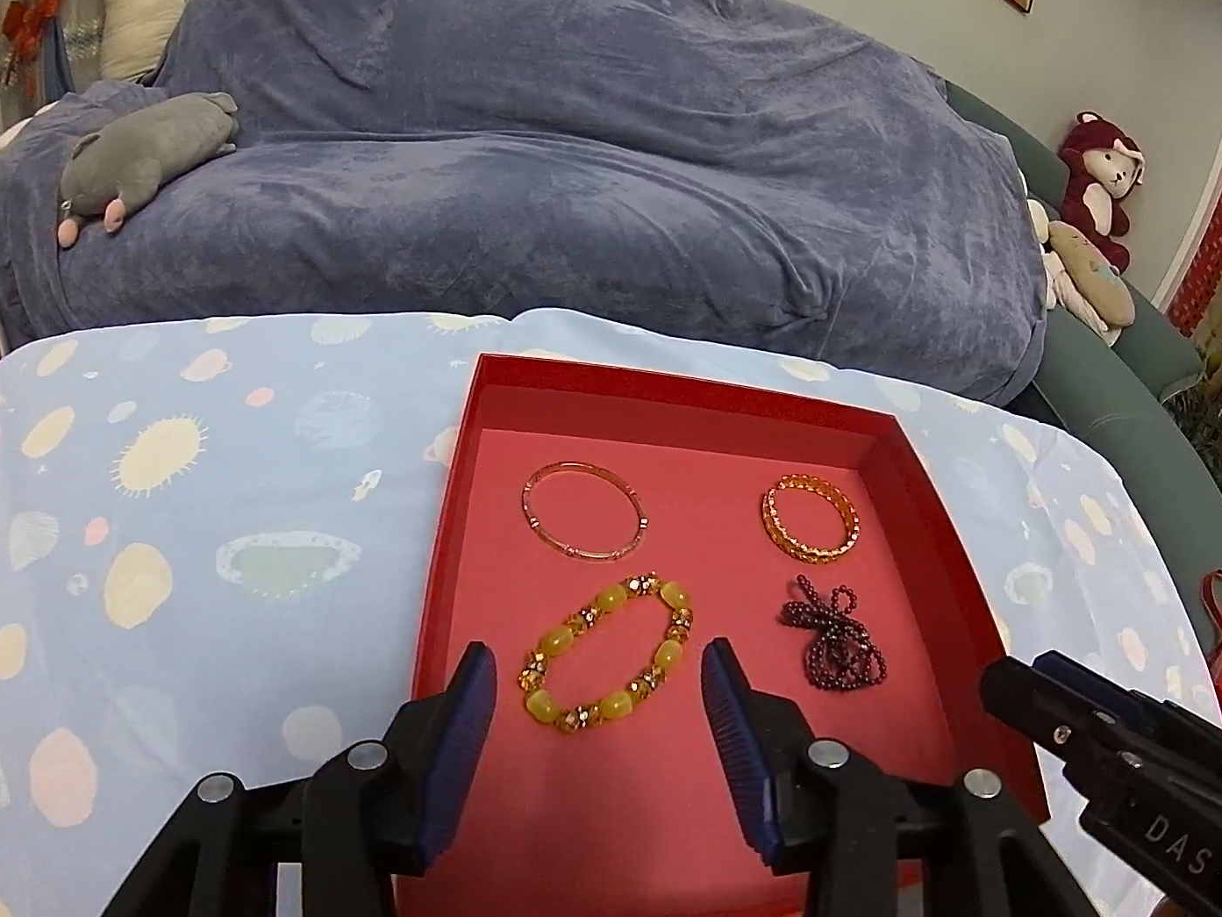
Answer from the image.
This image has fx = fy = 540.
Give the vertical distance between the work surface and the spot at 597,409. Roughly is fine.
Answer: ~21 millimetres
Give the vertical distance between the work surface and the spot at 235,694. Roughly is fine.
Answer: ~0 millimetres
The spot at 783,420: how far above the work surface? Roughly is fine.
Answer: ~30 millimetres
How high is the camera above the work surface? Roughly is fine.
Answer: ~202 millimetres
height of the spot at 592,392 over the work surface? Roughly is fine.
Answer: ~32 millimetres
